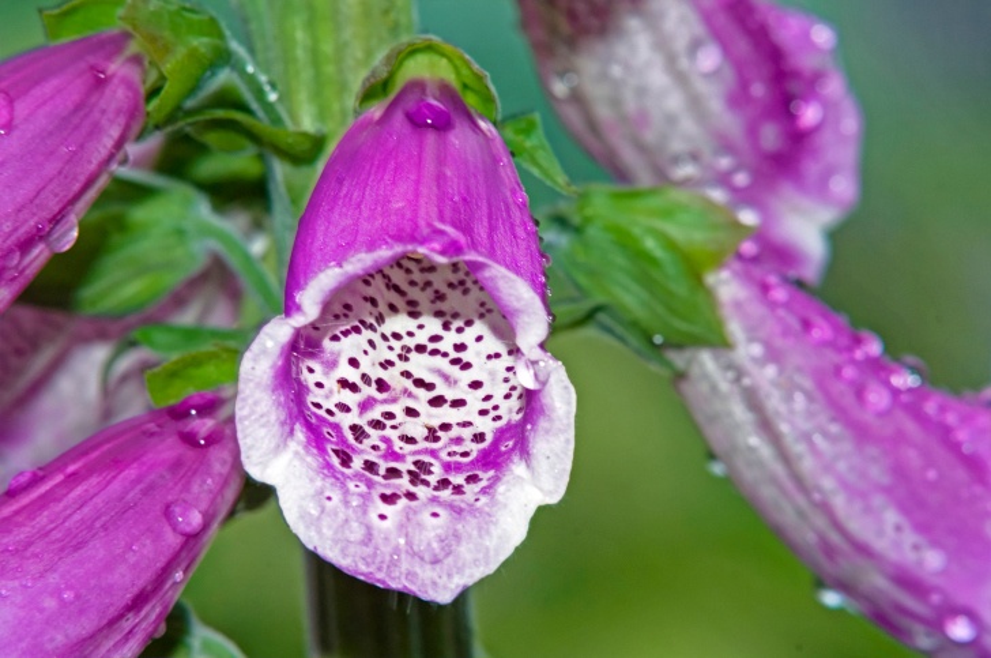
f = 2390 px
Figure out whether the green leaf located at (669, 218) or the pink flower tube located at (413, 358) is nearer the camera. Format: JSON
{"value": "pink flower tube"}
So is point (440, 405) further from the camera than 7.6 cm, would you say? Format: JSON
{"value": true}
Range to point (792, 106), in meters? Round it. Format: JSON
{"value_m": 0.25}
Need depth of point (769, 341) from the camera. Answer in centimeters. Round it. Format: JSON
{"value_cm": 23}
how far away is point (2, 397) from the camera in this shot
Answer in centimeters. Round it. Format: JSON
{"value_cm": 24}
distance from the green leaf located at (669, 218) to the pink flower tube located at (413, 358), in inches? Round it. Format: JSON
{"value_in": 2}
